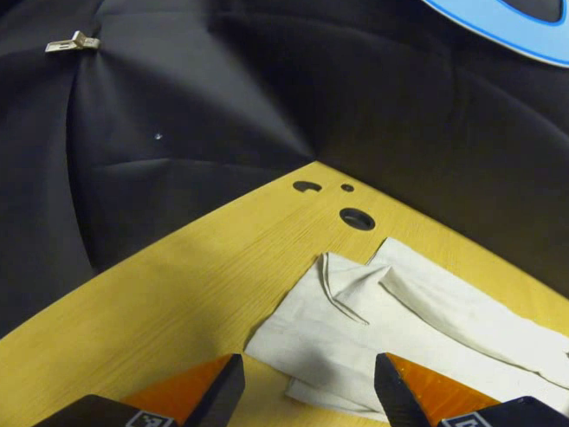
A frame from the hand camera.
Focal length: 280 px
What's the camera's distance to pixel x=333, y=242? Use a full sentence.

The distance between the lens and pixel x=333, y=242 is 32.2 cm.

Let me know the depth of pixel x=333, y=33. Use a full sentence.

The camera is separated from pixel x=333, y=33 by 32.3 cm.

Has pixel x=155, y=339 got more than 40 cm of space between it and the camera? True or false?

False

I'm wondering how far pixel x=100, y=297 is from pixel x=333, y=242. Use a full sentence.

The segment joining pixel x=333, y=242 and pixel x=100, y=297 has a length of 25.8 cm.

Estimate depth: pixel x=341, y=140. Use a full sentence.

Pixel x=341, y=140 lies at roughly 45.9 cm from the camera.

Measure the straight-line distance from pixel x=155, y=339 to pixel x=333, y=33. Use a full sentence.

The real-world distance between pixel x=155, y=339 and pixel x=333, y=33 is approximately 46.4 cm.

